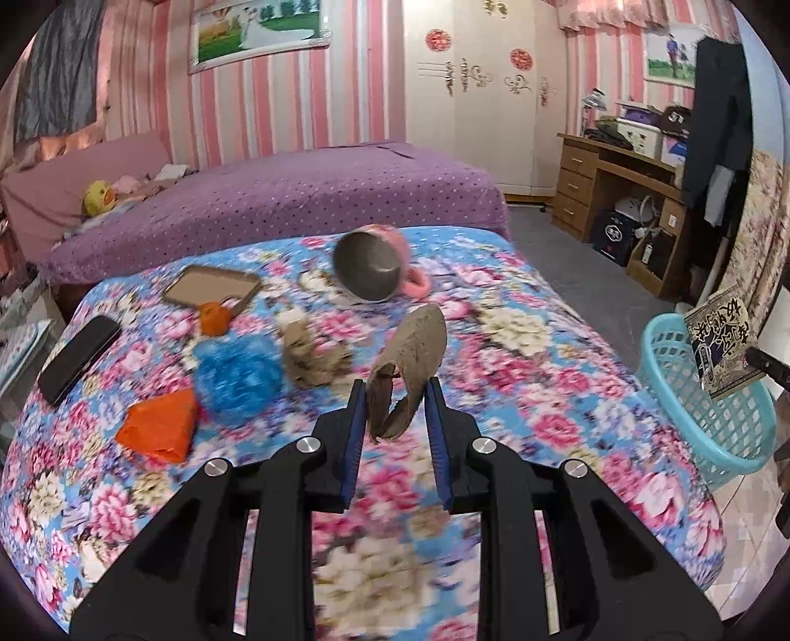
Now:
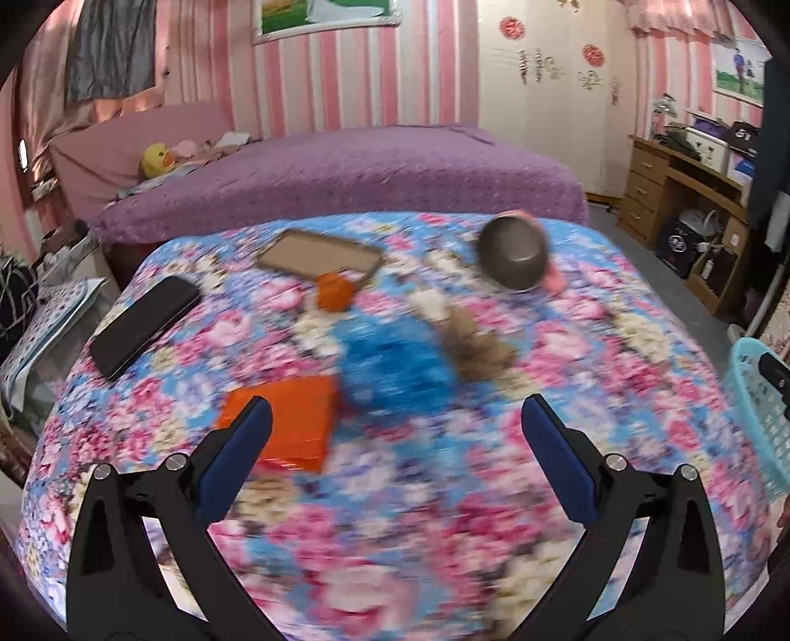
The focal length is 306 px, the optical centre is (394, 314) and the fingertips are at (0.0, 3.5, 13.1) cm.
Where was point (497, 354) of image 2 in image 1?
[326, 361]
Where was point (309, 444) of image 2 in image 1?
[168, 441]
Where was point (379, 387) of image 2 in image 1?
[215, 393]
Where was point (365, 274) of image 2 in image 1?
[241, 301]
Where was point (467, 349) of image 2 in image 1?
[293, 358]
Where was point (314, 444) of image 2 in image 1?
[172, 441]
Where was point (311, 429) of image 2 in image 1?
[172, 430]
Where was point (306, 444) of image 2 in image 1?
[166, 442]
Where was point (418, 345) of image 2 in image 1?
[255, 358]
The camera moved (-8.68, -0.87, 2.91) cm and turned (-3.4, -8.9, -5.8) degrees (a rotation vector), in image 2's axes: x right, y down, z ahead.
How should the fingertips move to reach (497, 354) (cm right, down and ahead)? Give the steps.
Same point in image 1: (326, 361)
Lens distortion: small
Without the rotation = (326, 361) rotated by (3.4, 8.9, 5.8) degrees = (371, 337)
Shift in x = 371 - 497 = -126 px
Pixels from centre = 371 - 394 = -23 px
Depth = (focal length * move right - pixels from centre * move ahead) / shift = (306 * (-8.68) - (-23) * 2.91) / (-126) = (-2656.08 - (-66.93)) / (-126) = -2589.15 / (-126) = 20.5 cm
Right of the camera: about 7.2 cm
Down from the camera: about 2.8 cm
From the fingertips = (right, down, depth) - fingertips = (7.2, 2.8, 20.5) - (0.0, 3.5, 13.1) = (7.2, -0.7, 7.4) cm
Would the fingertips close on that exact spot? no
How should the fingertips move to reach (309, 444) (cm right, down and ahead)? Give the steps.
Same point in image 1: (168, 441)
Lens distortion: too large to triangulate
Estimated depth: about 15.1 cm
Right of the camera: about -4.6 cm
Down from the camera: about 7.1 cm
From the fingertips = (right, down, depth) - fingertips = (-4.6, 7.1, 15.1) - (0.0, 3.5, 13.1) = (-4.6, 3.6, 2.0) cm
Would the fingertips close on that exact spot? no
